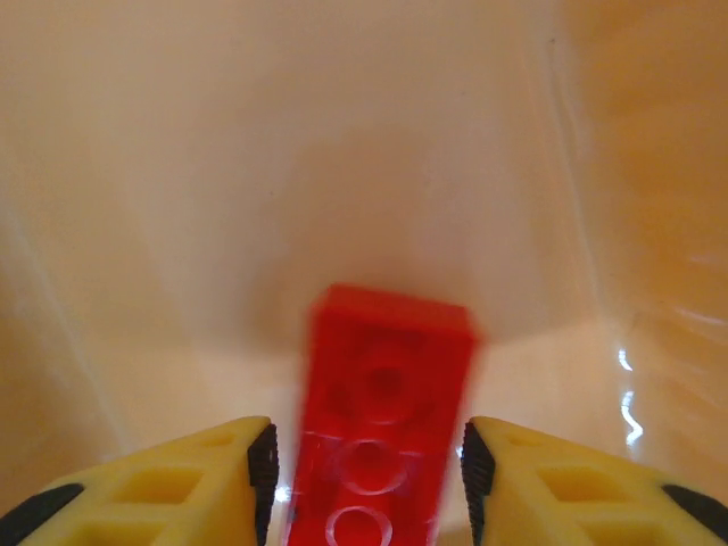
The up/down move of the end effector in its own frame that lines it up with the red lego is 0.009 meters up.
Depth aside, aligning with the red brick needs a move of 0.003 meters right and 0.016 meters up.
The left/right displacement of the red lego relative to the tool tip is 0.002 meters right.
